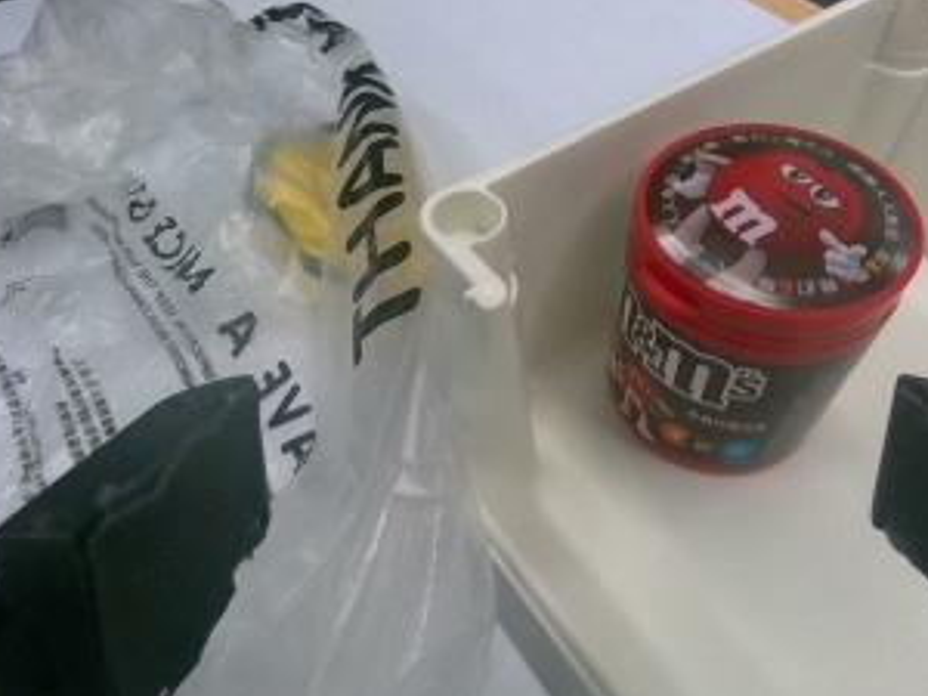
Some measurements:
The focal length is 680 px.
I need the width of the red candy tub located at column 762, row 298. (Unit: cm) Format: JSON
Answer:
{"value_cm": 5.6}
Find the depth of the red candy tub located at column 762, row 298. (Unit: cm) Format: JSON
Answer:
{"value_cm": 13.8}
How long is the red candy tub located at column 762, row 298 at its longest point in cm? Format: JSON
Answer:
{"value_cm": 9.1}
